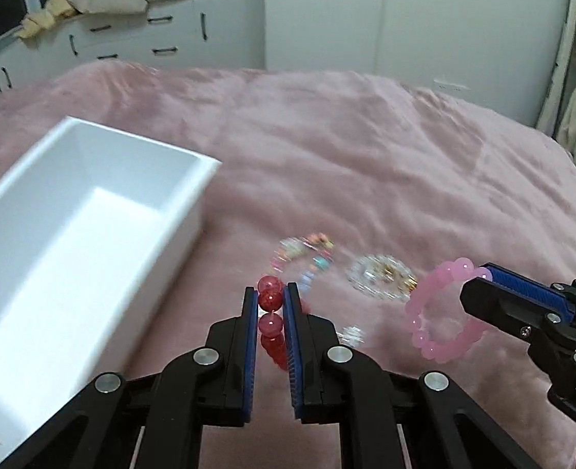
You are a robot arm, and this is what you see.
Compute the norm of the vector from the white box near (56, 274) to the spot near (364, 150). (in cm) No need to be exact.
roughly 39 centimeters
What's the range from the camera to point (114, 384) in cm? No need to be exact.
roughly 6 centimeters
I'd like the distance from the camera to point (277, 242). (in cm) No need to be exact.
roughly 32 centimeters
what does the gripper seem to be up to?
it seems to be picking up beaded bracelets, maybe to put them in the white container.
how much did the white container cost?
can't tell from the photo
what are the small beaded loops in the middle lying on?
they're lying on a wrinkled pinkish cloth.
At what distance from the camera does the spot near (364, 150) appear in cm? No need to be exact.
roughly 38 centimeters
